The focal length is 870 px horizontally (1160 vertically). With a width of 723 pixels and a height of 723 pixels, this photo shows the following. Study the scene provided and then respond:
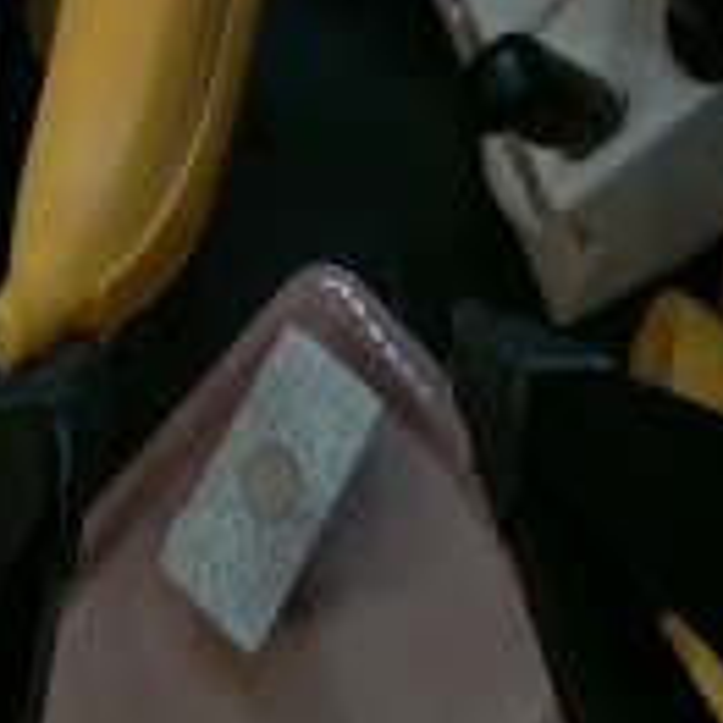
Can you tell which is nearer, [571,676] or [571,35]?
[571,676]

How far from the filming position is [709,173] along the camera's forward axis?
0.241m

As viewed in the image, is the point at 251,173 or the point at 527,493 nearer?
the point at 527,493

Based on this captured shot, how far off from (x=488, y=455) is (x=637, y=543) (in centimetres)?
4.1

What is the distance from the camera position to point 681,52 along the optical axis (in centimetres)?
19.8

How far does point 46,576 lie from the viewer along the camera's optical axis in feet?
0.381

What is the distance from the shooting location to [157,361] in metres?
0.314

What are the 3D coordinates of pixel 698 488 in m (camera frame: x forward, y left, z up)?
(0.093, -0.033, -0.009)

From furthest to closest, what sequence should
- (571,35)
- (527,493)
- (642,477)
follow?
(571,35) → (527,493) → (642,477)

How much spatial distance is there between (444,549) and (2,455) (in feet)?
0.695

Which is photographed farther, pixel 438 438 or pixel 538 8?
pixel 438 438

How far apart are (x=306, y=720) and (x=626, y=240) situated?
14.8 centimetres

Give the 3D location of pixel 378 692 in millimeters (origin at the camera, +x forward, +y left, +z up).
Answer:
(287, -4, -78)

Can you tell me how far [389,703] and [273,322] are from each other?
0.329ft

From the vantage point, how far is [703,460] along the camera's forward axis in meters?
0.098

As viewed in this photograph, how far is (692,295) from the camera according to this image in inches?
11.91

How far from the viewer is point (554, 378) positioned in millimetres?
117

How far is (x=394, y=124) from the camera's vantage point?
0.331 meters

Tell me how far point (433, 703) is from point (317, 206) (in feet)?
0.443

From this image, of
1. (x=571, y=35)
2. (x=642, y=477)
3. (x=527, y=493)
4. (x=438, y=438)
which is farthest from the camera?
(x=438, y=438)

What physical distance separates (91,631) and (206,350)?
0.083 m

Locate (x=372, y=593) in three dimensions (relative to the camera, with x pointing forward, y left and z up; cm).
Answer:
(29.3, -0.3, -5.6)

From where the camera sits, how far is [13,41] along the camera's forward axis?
33.8 cm
